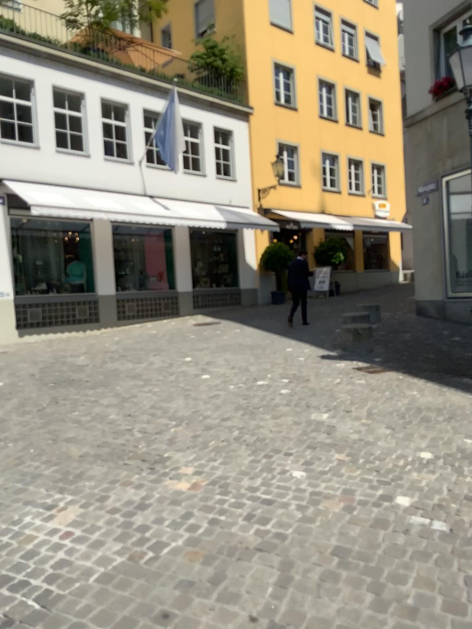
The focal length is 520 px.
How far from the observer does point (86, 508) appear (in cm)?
316

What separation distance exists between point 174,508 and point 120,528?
353 mm

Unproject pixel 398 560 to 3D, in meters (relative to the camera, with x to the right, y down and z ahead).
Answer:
(0.78, 1.20, 2.50)

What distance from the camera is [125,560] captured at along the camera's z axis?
2609 millimetres

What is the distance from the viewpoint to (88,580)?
247 centimetres

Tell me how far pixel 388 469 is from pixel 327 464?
16.4 inches

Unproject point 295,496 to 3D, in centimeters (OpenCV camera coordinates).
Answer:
(36, 114, 319)

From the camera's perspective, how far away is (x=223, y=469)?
3672 mm

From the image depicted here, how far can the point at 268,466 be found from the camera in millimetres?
3654

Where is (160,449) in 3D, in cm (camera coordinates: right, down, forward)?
(-62, 110, 413)

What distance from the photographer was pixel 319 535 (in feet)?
8.98

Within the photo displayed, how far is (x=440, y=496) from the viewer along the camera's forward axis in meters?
3.10

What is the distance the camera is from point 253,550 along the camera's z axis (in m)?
2.63

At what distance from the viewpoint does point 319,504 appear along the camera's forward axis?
3.08 m
